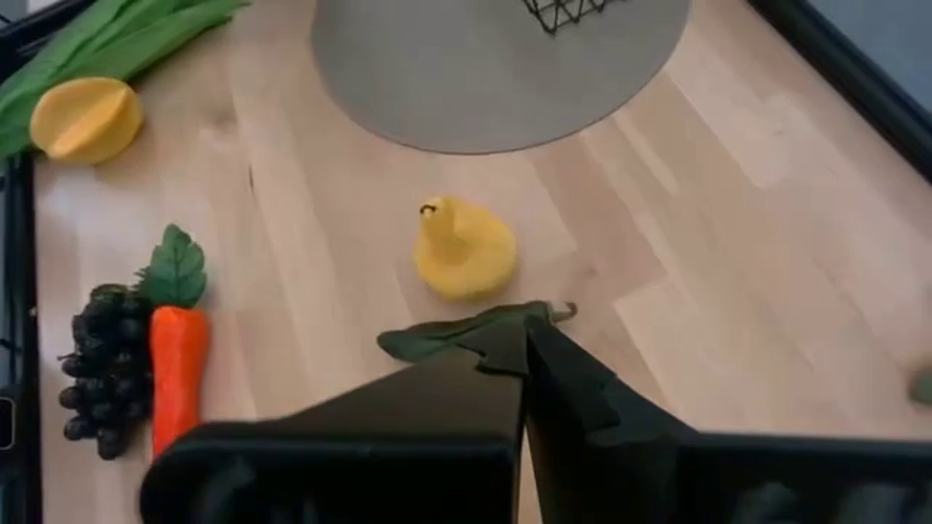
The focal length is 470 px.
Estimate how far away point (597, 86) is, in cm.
41.4
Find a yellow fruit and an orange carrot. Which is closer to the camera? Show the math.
Yellow fruit: pixel (85, 122), depth ≈ 44.5 cm
Orange carrot: pixel (179, 329), depth ≈ 36.0 cm
Comparison: 36.0 < 44.5
Closer: orange carrot
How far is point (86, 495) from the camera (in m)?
0.360
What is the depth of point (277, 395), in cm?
36.6
